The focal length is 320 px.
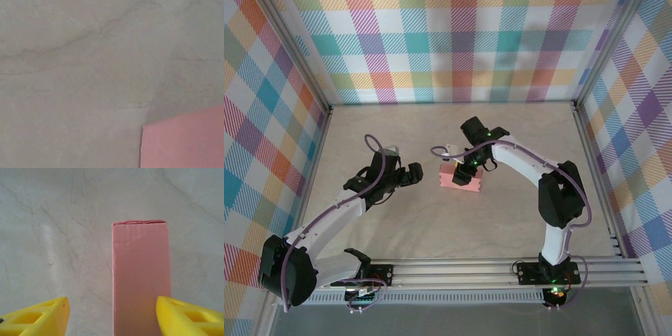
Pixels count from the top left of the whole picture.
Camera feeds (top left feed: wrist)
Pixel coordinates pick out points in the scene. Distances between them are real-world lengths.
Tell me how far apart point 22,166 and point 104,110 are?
3.13 inches

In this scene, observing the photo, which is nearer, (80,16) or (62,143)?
(62,143)

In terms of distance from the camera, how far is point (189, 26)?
1.094ft

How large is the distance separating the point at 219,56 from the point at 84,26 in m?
0.15

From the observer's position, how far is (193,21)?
33.7 cm

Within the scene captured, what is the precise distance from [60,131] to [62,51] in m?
0.07

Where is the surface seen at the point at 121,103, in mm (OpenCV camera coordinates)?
(7, 16, 273)

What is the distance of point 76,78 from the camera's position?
0.851 feet

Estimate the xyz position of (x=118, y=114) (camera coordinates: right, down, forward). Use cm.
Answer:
(0.4, 2.5, 26.8)

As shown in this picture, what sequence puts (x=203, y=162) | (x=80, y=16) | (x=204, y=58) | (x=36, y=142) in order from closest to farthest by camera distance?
(x=203, y=162) < (x=36, y=142) < (x=80, y=16) < (x=204, y=58)

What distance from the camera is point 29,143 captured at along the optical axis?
226 millimetres

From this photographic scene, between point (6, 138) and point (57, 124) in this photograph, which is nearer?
point (6, 138)

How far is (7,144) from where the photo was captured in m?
0.22

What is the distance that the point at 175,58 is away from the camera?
0.31 m

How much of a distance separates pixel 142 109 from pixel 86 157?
67mm

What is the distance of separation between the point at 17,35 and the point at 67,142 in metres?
0.09

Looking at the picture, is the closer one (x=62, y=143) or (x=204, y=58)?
(x=62, y=143)

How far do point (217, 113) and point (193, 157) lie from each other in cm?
3.1

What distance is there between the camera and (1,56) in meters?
0.23

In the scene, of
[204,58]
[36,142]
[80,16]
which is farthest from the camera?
[204,58]

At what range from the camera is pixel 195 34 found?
0.33m

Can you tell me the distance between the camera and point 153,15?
1.036ft

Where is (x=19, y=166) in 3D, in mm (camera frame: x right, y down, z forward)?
(-65, 58, 219)
